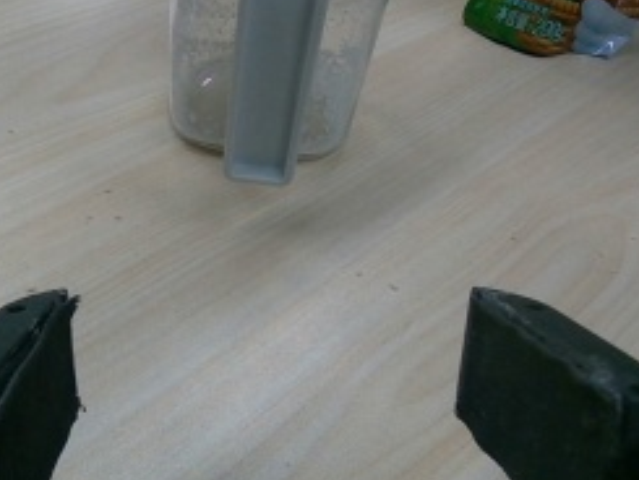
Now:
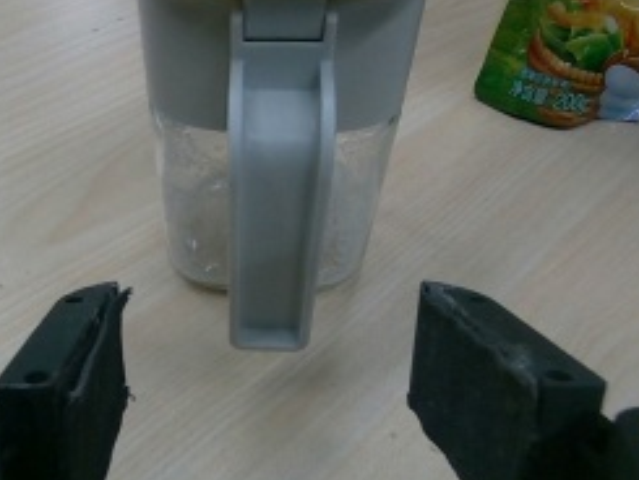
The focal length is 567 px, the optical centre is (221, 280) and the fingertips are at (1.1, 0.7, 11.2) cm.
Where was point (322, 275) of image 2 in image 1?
[308, 143]
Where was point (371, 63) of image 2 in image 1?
out of view
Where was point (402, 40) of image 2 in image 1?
out of view
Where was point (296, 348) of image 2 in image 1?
[280, 183]
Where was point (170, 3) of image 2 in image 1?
out of view
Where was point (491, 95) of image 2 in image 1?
[478, 20]
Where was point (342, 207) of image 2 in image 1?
[332, 69]
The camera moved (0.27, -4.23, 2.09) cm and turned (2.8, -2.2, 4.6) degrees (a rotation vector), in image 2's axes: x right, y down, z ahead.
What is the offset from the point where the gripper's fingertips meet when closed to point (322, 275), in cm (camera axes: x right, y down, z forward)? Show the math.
Match in image 1: (308, 143)
Lens distortion: small
Corrected for the turn = (308, 143) rotated by (-2.8, 2.2, -4.6) degrees = (319, 164)
Disparity in y = 164 − 275 = -111 px
Pixels from centre = 164 − 280 = -116 px
Depth = (focal length × move down − pixels from centre × move ahead) ÷ disparity = (567 × (-4.23) − (-116) × 2.09) ÷ (-111) = (-2398.41 − (-242.44)) ÷ (-111) = -2155.97 ÷ (-111) = 19.4 cm
Right of the camera = (x − centre x) × depth ÷ focal length = (322 − 221) × 19.4 ÷ 567 = 3.5 cm
Down from the camera = (y − centre y) × depth ÷ focal length = (275 − 280) × 19.4 ÷ 567 = -0.2 cm
From the fingertips = (right, down, depth) − fingertips = (3.5, -0.2, 19.4) − (1.1, 0.7, 11.2) = (2.4, -0.9, 8.2) cm
Is that point where the fingertips would close? no
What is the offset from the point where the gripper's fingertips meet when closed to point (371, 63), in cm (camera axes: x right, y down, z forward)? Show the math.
Match in image 1: out of view, so can't triangulate
Depth ≈ 14.0 cm
Right of the camera = (x − centre x) × depth ÷ focal length = (371 − 221) × 14.0 ÷ 567 = 3.7 cm
Down from the camera = (y − centre y) × depth ÷ focal length = (63 − 280) × 14.0 ÷ 567 = -5.4 cm
From the fingertips = (right, down, depth) − fingertips = (3.7, -5.4, 14.0) − (1.1, 0.7, 11.2) = (2.6, -6.1, 2.8) cm
Is that point where the fingertips would close? no
